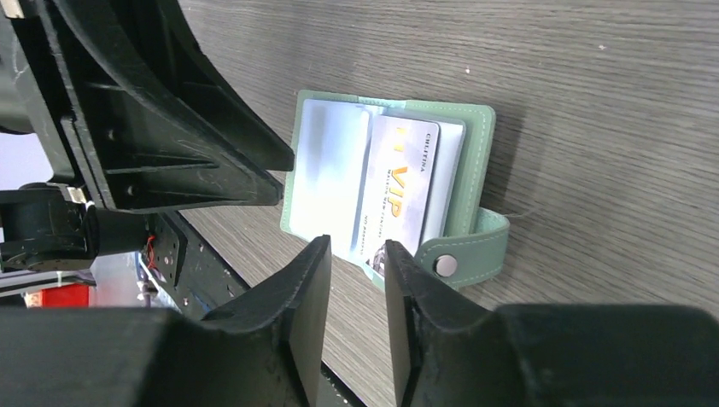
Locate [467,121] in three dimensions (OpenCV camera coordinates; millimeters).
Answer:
(48, -36, 163)

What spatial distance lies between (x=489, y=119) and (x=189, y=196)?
15.2 centimetres

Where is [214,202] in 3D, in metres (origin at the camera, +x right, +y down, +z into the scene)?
(-0.075, 0.000, 0.192)

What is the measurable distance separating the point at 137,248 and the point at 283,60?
324 millimetres

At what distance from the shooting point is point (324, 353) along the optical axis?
10.52 inches

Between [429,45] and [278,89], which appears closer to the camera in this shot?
[429,45]

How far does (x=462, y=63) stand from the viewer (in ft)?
0.594

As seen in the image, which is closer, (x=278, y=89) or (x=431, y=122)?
(x=431, y=122)

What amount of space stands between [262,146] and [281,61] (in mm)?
99

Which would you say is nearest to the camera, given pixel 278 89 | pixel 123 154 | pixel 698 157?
pixel 698 157

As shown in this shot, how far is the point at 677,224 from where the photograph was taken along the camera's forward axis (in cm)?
13.0

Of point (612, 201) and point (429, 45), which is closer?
point (612, 201)

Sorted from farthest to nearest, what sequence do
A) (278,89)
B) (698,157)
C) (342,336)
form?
(278,89) > (342,336) > (698,157)

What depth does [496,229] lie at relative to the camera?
14.5 cm

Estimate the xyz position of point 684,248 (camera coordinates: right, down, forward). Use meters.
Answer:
(0.115, 0.016, 0.129)

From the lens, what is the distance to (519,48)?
0.534 feet

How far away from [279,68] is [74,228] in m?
0.293

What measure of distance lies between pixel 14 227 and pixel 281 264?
0.277 metres

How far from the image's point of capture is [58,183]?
0.168 m

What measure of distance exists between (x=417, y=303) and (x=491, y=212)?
0.314 ft

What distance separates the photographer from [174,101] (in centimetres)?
16.5

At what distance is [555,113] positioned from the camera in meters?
0.155

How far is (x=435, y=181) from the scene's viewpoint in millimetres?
166
